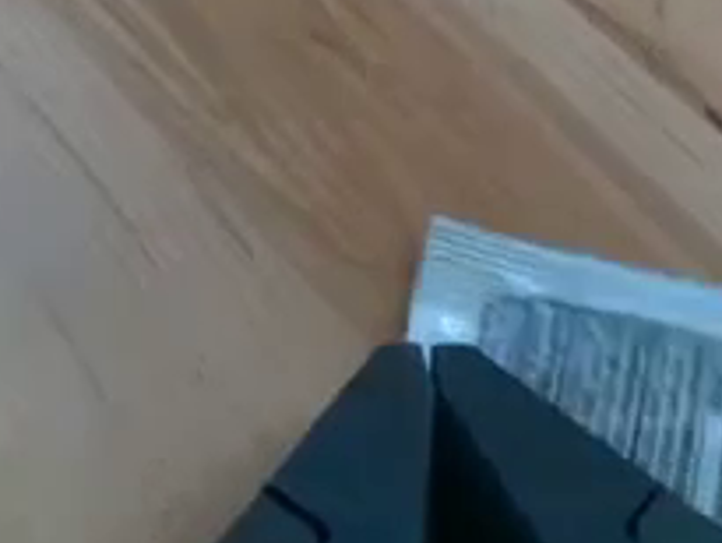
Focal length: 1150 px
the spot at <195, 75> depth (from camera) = 5.6 in.
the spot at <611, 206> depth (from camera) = 5.4 in.
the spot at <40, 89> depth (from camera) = 5.6 in.
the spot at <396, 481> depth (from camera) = 3.1 in.
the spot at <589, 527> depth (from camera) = 2.8 in.
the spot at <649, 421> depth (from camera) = 4.9 in.
